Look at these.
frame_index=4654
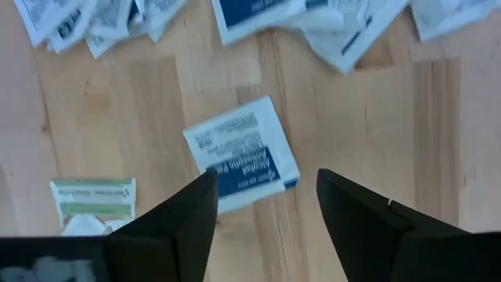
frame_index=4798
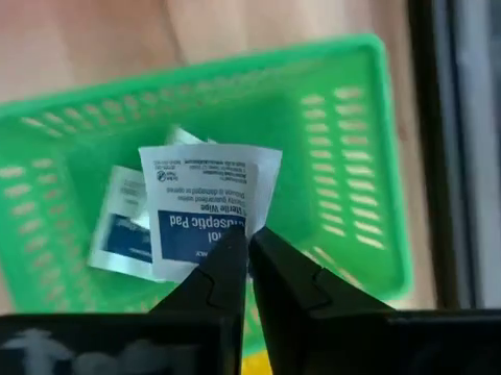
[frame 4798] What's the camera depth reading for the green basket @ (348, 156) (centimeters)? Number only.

17

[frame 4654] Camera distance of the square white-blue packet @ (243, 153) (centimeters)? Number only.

13

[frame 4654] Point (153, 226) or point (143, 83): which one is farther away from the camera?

point (143, 83)

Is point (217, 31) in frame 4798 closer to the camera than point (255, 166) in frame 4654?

No

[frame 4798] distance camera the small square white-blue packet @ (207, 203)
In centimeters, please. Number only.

11

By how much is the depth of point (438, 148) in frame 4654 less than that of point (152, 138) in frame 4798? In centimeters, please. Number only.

5

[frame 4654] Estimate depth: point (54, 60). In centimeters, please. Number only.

15

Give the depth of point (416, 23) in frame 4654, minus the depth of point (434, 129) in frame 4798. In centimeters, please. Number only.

-10

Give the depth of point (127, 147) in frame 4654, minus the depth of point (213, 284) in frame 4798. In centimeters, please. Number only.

8

